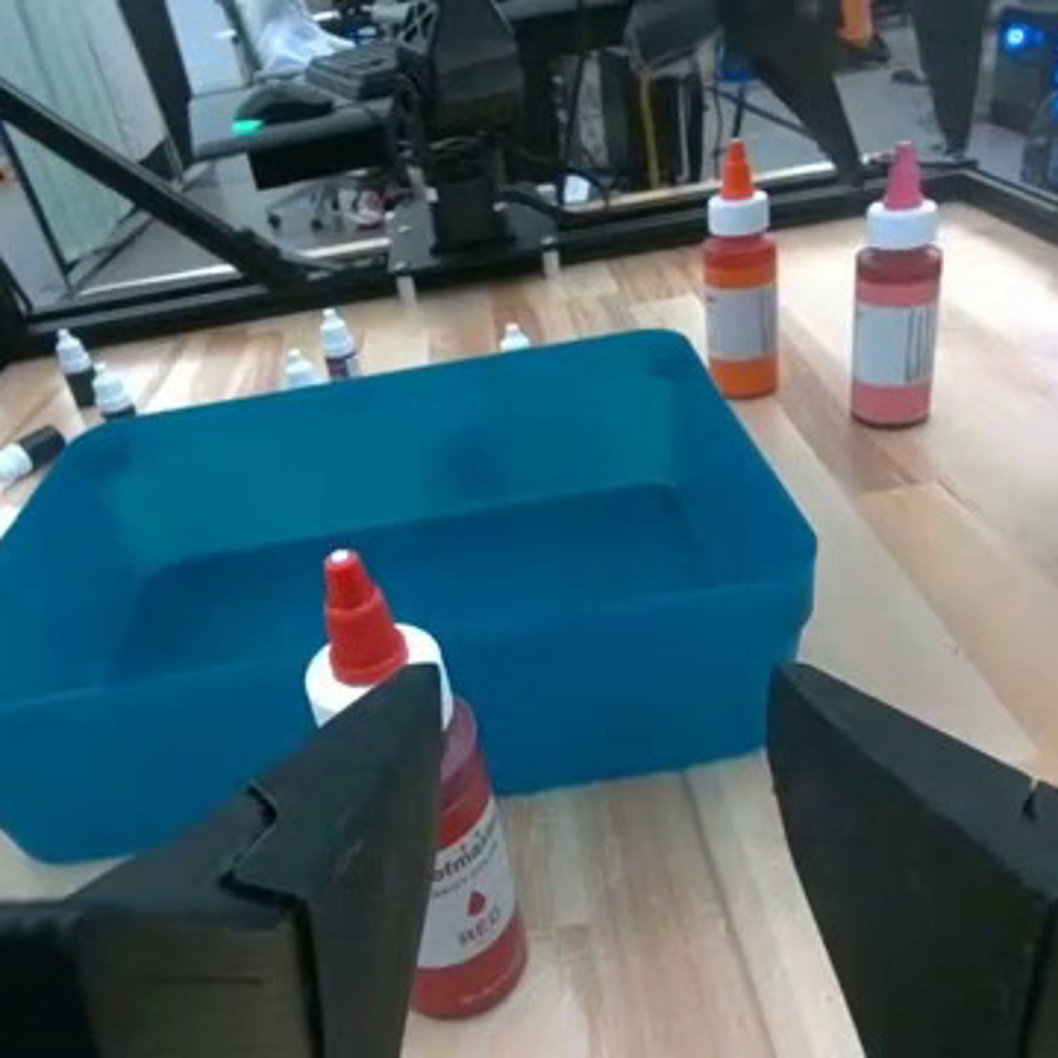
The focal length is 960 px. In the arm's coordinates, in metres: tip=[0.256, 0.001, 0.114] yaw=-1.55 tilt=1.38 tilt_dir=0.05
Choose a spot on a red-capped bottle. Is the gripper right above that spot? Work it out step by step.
Red-capped bottle: pixel (468, 968)
Spot straight below the gripper: below the image
Gap right in the image ≈ -0.032 m
Gap up in the image ≈ 0.049 m
Image right, in the arm's axes = (cos(yaw), sin(yaw)) = (cos(-1.55), sin(-1.55)) = (0.021, -1.000)
Image up, in the arm's axes = (-sin(yaw), cos(yaw)) = (1.000, 0.021)
Move = gap right × image right + gap up × image up = -0.032 × (0.021, -1.000) + 0.049 × (1.000, 0.021) = (0.048, 0.033) m
Target = tip + move = (0.256, 0.001) + (0.048, 0.033) = (0.304, 0.034) m
Distance to move = √(0.048² + 0.033²) = 0.058 m
Lined up (within 0.02 m)? 0.058 ≥ 0.02, so no
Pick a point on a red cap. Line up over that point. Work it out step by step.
Red cap: pixel (365, 633)
Spot straight below the gripper: below the image
Gap right in the image ≈ -0.037 m
Gap up in the image ≈ 0.045 m
Image right, in the arm's axes = (cos(yaw), sin(yaw)) = (cos(-1.55), sin(-1.55)) = (0.021, -1.000)
Image up, in the arm's axes = (-sin(yaw), cos(yaw)) = (1.000, 0.021)
Move = gap right × image right + gap up × image up = -0.037 × (0.021, -1.000) + 0.045 × (1.000, 0.021) = (0.044, 0.038) m
Target = tip + move = (0.256, 0.001) + (0.044, 0.038) = (0.300, 0.039) m
Distance to move = √(0.044² + 0.038²) = 0.058 m
Lined up to begin with (within 0.02 m)? 0.058 ≥ 0.02, so no
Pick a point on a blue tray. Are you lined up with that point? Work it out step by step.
Blue tray: pixel (553, 498)
Spot straight below the gripper: below the image
Gap right in the image ≈ -0.006 m
Gap up in the image ≈ 0.285 m
Image right, in the arm's axes = (cos(yaw), sin(yaw)) = (cos(-1.55), sin(-1.55)) = (0.021, -1.000)
Image up, in the arm's axes = (-sin(yaw), cos(yaw)) = (1.000, 0.021)
Move = gap right × image right + gap up × image up = -0.006 × (0.021, -1.000) + 0.285 × (1.000, 0.021) = (0.285, 0.012) m
Target = tip + move = (0.256, 0.001) + (0.285, 0.012) = (0.541, 0.013) m
Distance to move = √(0.285² + 0.012²) = 0.285 m
Lined up (within 0.02 m)? 0.285 ≥ 0.02, so no
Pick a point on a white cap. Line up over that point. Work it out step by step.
White cap: pixel (330, 324)
Spot straight below the gripper: below the image
Gap right in the image ≈ -0.118 m
Gap up in the image ≈ 0.410 m
Image right, in the arm's axes = (cos(yaw), sin(yaw)) = (cos(-1.55), sin(-1.55)) = (0.021, -1.000)
Image up, in the arm's axes = (-sin(yaw), cos(yaw)) = (1.000, 0.021)
Move = gap right × image right + gap up × image up = -0.118 × (0.021, -1.000) + 0.410 × (1.000, 0.021) = (0.408, 0.127) m
Target = tip + move = (0.256, 0.001) + (0.408, 0.127) = (0.664, 0.128) m
Distance to move = √(0.408² + 0.127²) = 0.427 m
Lined up to begin with (within 0.02 m)? 0.427 ≥ 0.02, so no
